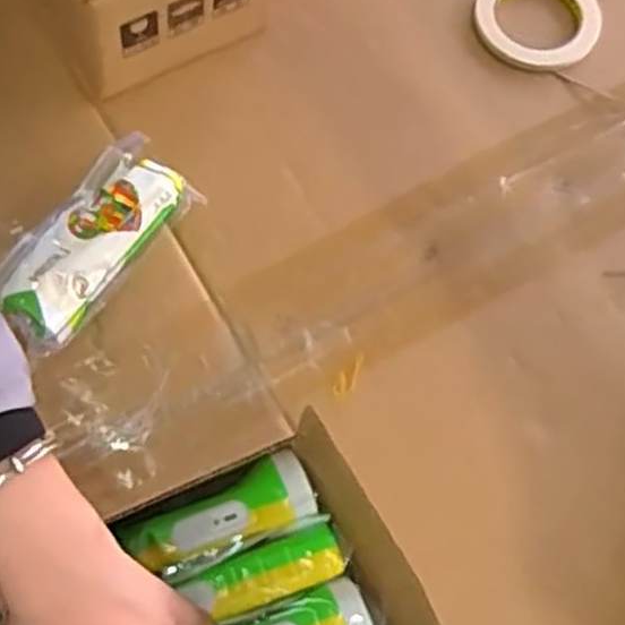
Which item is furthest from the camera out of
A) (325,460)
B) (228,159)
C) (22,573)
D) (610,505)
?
(228,159)

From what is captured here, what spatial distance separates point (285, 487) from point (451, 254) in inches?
11.11

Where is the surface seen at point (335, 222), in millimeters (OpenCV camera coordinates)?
(17, -74, 741)

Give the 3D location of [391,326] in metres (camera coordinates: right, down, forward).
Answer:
(0.060, 0.012, 0.694)

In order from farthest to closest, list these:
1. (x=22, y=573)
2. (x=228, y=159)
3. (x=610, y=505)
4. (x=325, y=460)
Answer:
(x=228, y=159) → (x=610, y=505) → (x=325, y=460) → (x=22, y=573)

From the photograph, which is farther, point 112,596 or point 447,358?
point 447,358

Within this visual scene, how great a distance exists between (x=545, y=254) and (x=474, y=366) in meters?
0.122

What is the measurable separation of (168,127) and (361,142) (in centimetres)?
16.8

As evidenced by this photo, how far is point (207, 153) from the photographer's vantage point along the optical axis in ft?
2.470

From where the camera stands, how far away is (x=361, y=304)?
2.308ft

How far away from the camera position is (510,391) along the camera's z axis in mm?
684

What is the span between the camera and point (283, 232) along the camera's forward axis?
732 millimetres

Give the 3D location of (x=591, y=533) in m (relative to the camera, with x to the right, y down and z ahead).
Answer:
(0.201, 0.162, 0.649)

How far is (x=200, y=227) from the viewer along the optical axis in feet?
2.375

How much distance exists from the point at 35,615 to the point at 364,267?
0.418 m

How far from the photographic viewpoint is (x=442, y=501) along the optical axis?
0.644m

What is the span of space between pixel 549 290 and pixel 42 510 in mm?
479

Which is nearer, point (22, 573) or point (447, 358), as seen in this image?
point (22, 573)

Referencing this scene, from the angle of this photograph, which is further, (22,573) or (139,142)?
(139,142)

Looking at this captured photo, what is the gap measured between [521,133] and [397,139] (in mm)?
106

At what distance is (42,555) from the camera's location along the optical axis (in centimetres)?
37.0

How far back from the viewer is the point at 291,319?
0.694 m

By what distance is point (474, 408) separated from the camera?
67.5 cm
